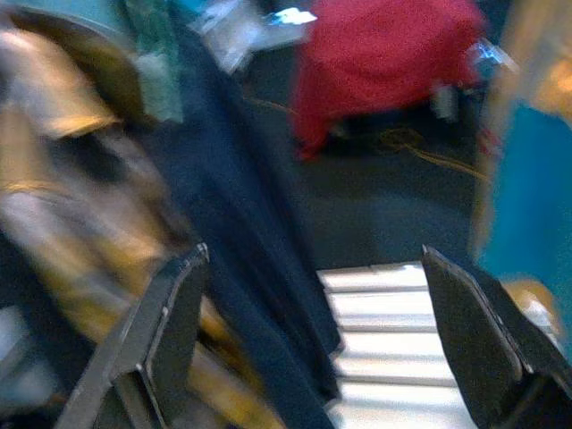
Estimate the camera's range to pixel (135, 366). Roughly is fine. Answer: 7cm
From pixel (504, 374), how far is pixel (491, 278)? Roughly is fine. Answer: 2cm
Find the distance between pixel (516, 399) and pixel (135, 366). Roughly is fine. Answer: 7cm
